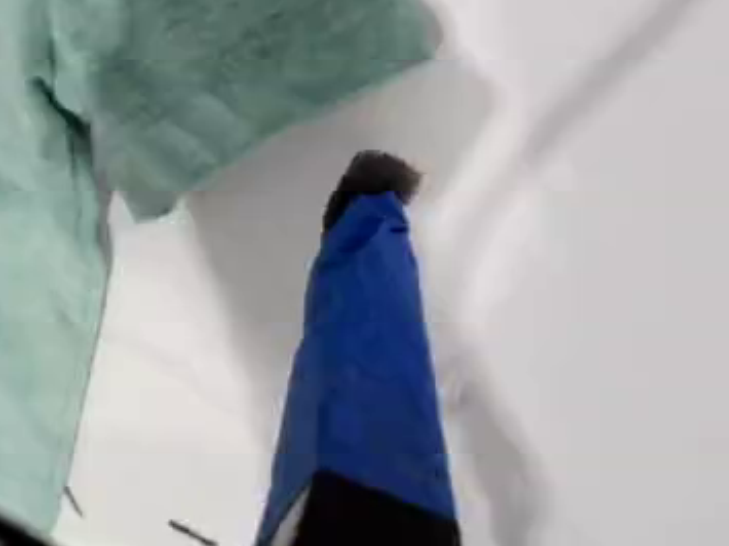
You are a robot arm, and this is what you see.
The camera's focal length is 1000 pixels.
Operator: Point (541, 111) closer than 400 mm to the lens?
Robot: Yes.
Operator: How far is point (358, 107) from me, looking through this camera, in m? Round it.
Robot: Estimated at 0.23 m.
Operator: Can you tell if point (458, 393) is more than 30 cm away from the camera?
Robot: No.
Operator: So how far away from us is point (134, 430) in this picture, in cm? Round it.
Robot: Point (134, 430) sits about 29 cm away.
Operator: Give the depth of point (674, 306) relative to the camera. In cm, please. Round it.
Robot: Around 23 cm.
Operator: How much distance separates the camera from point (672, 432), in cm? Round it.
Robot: 24 cm.
